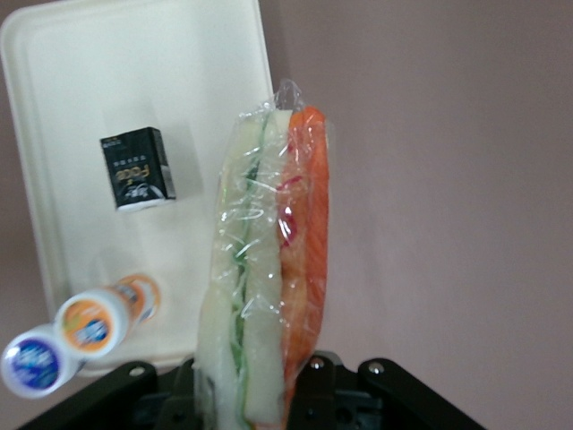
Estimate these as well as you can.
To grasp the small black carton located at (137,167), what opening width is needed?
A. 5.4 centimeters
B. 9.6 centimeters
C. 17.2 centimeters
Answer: A
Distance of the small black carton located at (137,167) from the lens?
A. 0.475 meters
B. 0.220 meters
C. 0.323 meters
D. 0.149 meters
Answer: C
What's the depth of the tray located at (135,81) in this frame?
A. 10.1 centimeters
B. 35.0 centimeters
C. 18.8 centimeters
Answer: B
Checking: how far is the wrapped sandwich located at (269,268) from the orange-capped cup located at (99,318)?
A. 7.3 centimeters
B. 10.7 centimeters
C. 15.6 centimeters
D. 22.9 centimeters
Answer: D
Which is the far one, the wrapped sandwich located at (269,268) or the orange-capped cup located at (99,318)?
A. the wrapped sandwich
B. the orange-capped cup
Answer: B
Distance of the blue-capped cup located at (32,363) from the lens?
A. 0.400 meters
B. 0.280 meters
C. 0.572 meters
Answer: B
